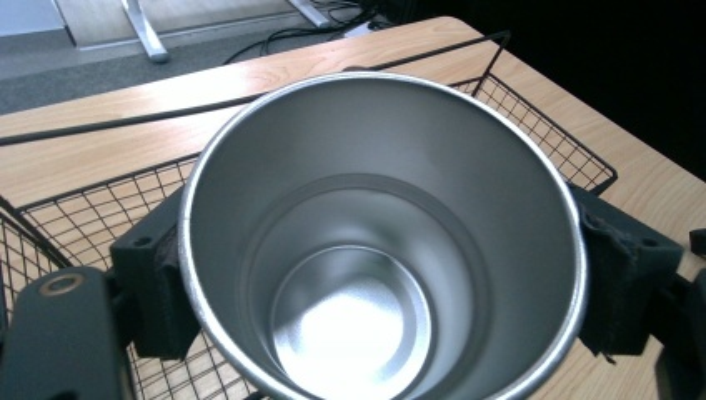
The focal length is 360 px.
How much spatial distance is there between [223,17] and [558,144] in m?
1.78

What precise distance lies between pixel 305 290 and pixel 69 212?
0.855ft

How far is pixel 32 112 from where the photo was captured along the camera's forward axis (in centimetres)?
33.2

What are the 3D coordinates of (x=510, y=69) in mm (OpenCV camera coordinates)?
(223, -186, 511)

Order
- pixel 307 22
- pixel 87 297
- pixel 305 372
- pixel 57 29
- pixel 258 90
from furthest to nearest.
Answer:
pixel 307 22 → pixel 57 29 → pixel 258 90 → pixel 305 372 → pixel 87 297

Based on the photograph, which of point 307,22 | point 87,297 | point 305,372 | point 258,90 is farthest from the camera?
point 307,22

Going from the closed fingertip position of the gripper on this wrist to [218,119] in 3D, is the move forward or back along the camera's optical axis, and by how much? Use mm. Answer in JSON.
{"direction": "forward", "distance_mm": 254}

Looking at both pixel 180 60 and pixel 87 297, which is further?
pixel 180 60

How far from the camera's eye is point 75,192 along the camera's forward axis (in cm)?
19.4

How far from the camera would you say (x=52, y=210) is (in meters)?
0.28

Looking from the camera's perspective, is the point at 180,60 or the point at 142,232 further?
the point at 180,60

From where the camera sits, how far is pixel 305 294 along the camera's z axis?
112 millimetres

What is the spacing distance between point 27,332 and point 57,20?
2002 millimetres

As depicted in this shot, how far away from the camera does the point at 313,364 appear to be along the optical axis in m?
0.10

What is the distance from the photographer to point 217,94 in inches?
15.20

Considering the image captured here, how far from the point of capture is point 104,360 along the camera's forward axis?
50mm

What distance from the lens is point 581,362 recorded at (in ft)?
0.85

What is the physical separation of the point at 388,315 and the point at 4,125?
0.39 metres

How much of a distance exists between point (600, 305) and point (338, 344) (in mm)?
67

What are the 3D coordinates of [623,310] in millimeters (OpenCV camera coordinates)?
(52, 21, 68)

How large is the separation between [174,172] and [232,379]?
0.596 feet

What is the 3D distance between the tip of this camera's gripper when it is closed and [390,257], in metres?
0.03

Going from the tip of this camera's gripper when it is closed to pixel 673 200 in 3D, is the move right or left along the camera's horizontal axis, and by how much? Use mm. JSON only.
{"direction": "right", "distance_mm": 338}

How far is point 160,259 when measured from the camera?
2.67 inches

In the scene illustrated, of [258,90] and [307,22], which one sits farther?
[307,22]

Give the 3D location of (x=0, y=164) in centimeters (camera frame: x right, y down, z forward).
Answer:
(-28.7, -2.9, 29.2)

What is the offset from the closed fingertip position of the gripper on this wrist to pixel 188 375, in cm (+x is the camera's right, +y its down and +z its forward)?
(-10.4, 11.1, 11.0)
